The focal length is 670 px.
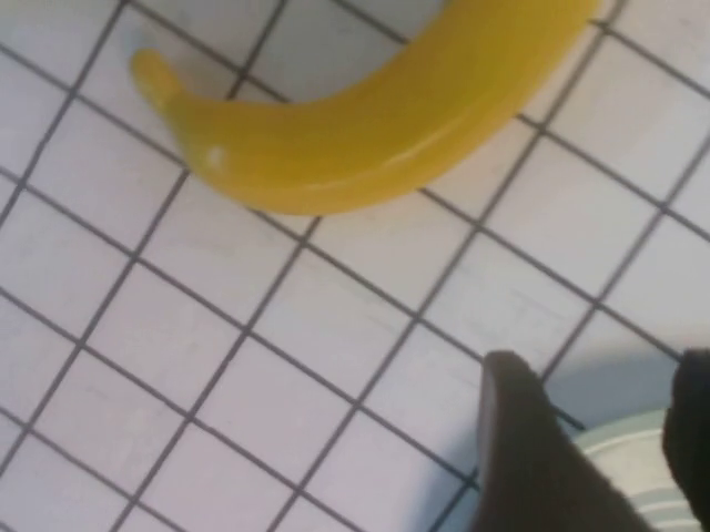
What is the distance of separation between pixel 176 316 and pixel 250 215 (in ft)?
0.153

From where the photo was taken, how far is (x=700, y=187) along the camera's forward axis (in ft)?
0.761

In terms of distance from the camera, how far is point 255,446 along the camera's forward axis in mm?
252

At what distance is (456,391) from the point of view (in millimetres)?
245

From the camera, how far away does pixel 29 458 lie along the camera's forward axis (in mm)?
260

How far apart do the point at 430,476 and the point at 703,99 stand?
162mm

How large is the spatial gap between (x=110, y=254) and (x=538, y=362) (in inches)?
6.35

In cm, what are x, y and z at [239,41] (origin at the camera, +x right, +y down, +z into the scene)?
(-4.1, -8.5, 24.2)

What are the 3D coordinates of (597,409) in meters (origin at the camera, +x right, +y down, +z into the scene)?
(0.086, 0.045, 0.238)

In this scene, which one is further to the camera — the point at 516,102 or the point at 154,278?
the point at 154,278

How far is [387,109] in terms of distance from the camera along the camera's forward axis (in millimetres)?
206

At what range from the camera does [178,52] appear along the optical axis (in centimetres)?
24.4

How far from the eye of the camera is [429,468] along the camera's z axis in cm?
24.8

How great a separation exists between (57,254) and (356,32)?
0.448 feet

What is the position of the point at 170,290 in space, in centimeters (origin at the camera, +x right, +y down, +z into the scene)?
(-6.8, 0.4, 25.0)

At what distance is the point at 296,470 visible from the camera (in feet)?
0.827

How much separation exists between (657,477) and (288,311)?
143 millimetres

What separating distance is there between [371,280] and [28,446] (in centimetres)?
14.5

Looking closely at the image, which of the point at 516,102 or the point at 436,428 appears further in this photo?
the point at 436,428

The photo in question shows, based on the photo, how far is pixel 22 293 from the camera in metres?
0.255

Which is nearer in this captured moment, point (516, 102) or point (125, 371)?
point (516, 102)
